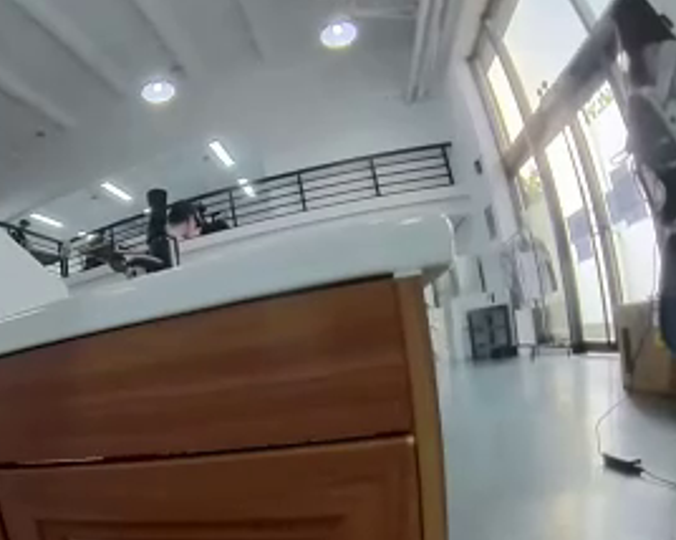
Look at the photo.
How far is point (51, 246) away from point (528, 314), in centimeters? 733.0 cm.
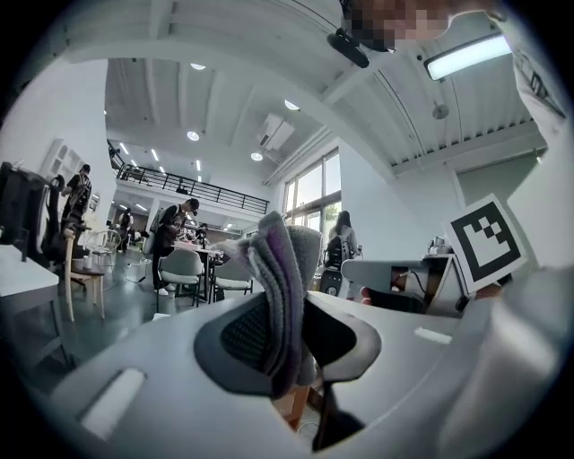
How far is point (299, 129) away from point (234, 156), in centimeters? 315.8 cm.
